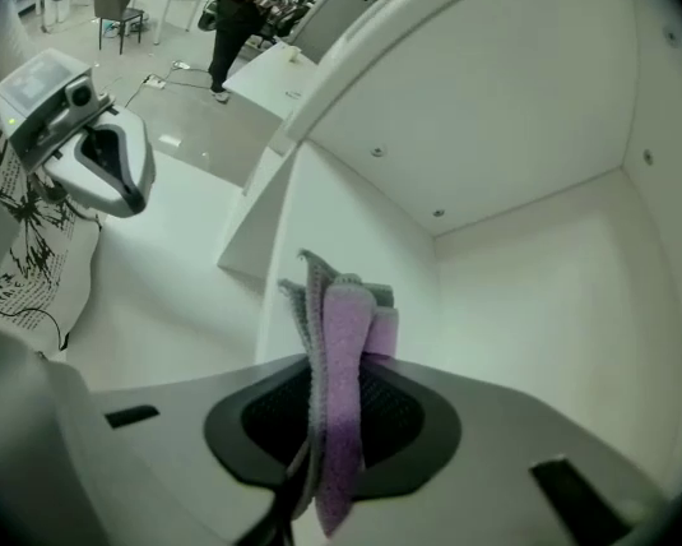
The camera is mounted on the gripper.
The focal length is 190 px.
* **depth reading for pixel [346, 194] (centimetres):** 16.1
* **sensor-to-purple-grey cloth at [342, 369] distance (centimetres):** 9.0
* **d(the purple-grey cloth at [342, 369], pixel [205, 231]) (centimetres):** 58.0
* **pixel [439, 378] camera distance (centimetres):** 7.0
* **pixel [226, 320] camera distance (centimetres):** 47.9
* **Euclidean pixel [226, 320]–pixel [402, 271] (centimetres):** 49.1
